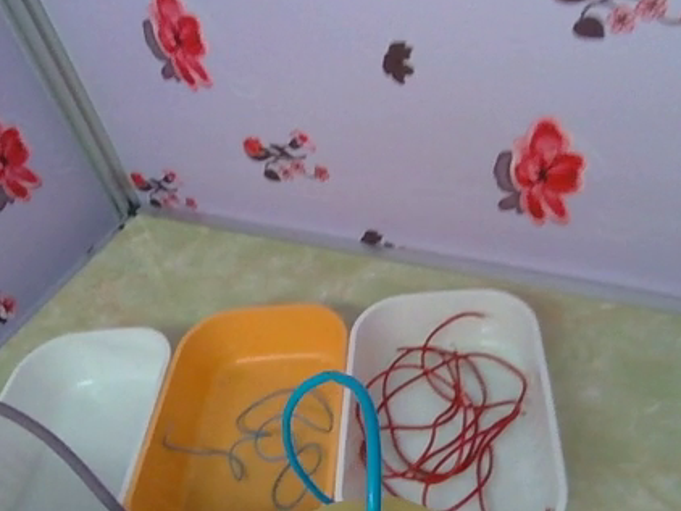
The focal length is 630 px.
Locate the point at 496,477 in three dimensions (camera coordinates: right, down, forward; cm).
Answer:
(12.6, 18.0, 49.5)

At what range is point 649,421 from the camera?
1.671ft

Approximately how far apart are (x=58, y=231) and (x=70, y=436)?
35.6cm

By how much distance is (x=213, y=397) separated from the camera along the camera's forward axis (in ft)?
2.007

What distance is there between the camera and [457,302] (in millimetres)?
580

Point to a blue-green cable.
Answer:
(370, 487)

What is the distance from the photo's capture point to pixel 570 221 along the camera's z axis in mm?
627

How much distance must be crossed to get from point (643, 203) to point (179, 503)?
1.628ft

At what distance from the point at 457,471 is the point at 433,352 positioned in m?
0.125

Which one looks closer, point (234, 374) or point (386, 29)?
point (386, 29)

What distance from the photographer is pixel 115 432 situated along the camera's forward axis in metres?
0.608

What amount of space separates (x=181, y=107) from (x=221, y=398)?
37.1 centimetres

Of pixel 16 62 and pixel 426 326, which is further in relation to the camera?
pixel 16 62

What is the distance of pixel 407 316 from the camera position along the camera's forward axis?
1.942 feet

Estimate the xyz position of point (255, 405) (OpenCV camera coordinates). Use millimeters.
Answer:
(-81, 144, 598)

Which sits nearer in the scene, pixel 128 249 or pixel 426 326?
pixel 426 326

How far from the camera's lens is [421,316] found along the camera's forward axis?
0.592 meters

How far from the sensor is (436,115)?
622mm
